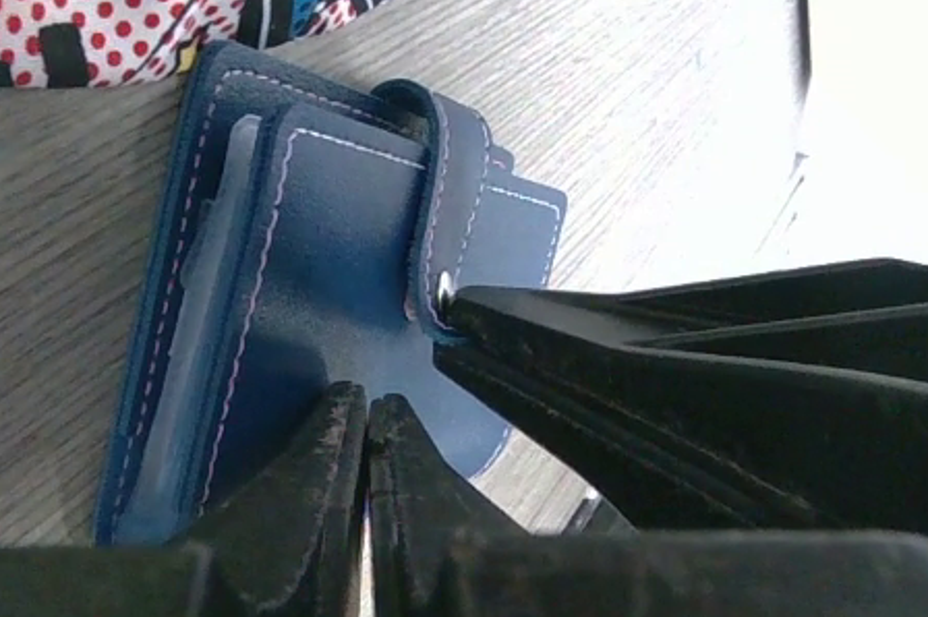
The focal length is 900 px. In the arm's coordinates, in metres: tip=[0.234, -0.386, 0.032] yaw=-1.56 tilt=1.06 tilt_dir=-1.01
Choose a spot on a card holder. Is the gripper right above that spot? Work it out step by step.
Card holder: pixel (346, 203)
Going straight down, the gripper lands at: (359, 405)
Offset right in the picture ≈ -0.003 m
Offset up in the picture ≈ 0.036 m
Picture right, in the arm's axes = (cos(yaw), sin(yaw)) = (cos(-1.56), sin(-1.56)) = (0.011, -1.000)
Picture up, in the arm's axes = (-sin(yaw), cos(yaw)) = (1.000, 0.011)
Move = offset right · picture right + offset up · picture up = -0.003 · (0.011, -1.000) + 0.036 · (1.000, 0.011) = (0.036, 0.003) m
Goal = tip + move = (0.234, -0.386) + (0.036, 0.003) = (0.270, -0.383) m
Distance to move = √(0.036² + 0.003²) = 0.036 m
Lined up (within 0.02 m)? 0.036 ≥ 0.02, so no
